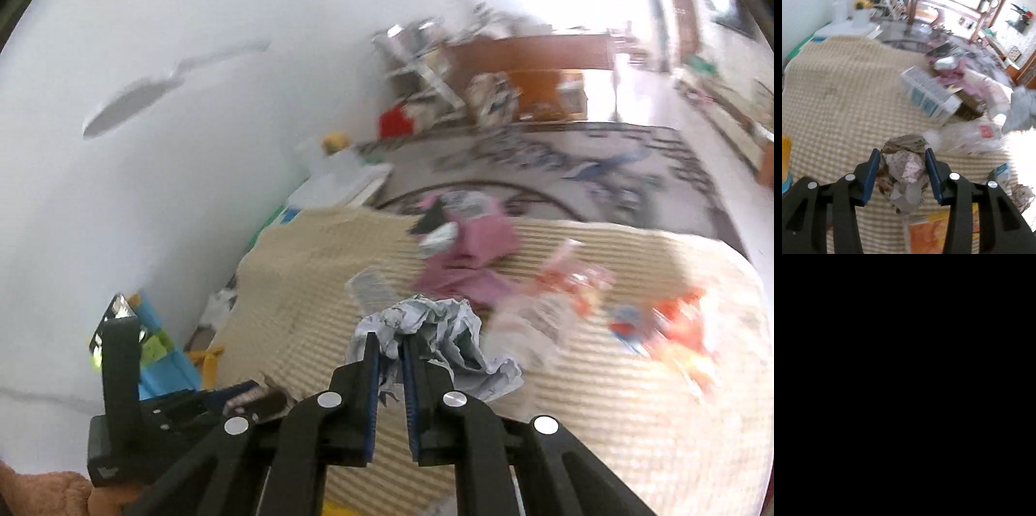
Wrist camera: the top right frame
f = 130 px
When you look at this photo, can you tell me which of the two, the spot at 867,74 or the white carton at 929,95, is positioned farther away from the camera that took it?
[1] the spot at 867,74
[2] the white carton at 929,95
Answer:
[1] the spot at 867,74
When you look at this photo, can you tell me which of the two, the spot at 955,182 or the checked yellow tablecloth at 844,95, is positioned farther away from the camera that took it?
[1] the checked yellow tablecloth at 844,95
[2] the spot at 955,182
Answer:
[1] the checked yellow tablecloth at 844,95
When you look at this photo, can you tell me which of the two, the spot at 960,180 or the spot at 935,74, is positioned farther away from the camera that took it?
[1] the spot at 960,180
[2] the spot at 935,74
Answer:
[2] the spot at 935,74
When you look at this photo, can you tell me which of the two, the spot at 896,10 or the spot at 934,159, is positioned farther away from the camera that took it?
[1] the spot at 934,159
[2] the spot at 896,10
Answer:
[2] the spot at 896,10
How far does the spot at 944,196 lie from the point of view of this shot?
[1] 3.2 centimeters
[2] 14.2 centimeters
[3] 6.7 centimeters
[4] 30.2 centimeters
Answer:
[3] 6.7 centimeters
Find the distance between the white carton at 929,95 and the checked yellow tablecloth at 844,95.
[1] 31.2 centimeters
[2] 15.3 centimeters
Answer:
[2] 15.3 centimeters
